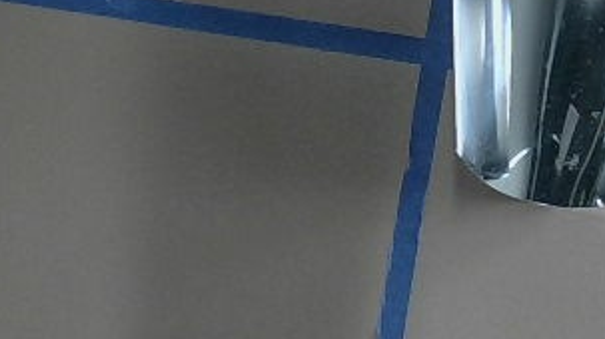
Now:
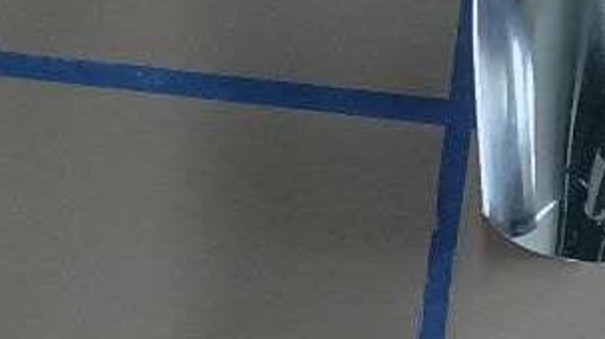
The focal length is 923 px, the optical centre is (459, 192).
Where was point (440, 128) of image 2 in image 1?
[415, 67]
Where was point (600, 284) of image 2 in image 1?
[569, 229]
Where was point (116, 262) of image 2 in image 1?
[81, 191]
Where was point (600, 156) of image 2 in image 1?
[575, 101]
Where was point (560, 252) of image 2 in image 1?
[531, 196]
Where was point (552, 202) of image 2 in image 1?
[526, 146]
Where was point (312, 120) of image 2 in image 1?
[285, 54]
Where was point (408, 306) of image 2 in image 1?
[377, 244]
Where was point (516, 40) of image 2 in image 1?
out of view
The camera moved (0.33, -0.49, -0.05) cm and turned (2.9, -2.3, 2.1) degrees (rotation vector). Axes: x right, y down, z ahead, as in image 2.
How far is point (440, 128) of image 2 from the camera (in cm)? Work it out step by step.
In image 1: (415, 67)
Lens distortion: small
Corrected for the turn = (415, 67) rotated by (-2.9, 2.3, -2.1) degrees = (449, 115)
Parallax in y = 115 − 128 = -13 px
Pixels from centre = 115 − 192 = -77 px
Depth = (focal length × move down − pixels from centre × move ahead) ÷ parallax = (923 × (-0.49) − (-77) × (-0.05)) ÷ (-13) = (-452.27 − 3.85) ÷ (-13) = -456.12 ÷ (-13) = 35.1 cm
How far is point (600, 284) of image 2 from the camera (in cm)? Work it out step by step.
In image 1: (569, 229)
Lens distortion: small
Corrected for the turn = (569, 229) rotated by (-2.9, 2.3, -2.1) degrees = (609, 271)
Parallax in y = 271 − 284 = -13 px
Pixels from centre = 271 − 192 = 79 px
Depth = (focal length × move down − pixels from centre × move ahead) ÷ parallax = (923 × (-0.49) − 79 × (-0.05)) ÷ (-13) = (-452.27 − (-3.95)) ÷ (-13) = -448.32 ÷ (-13) = 34.5 cm
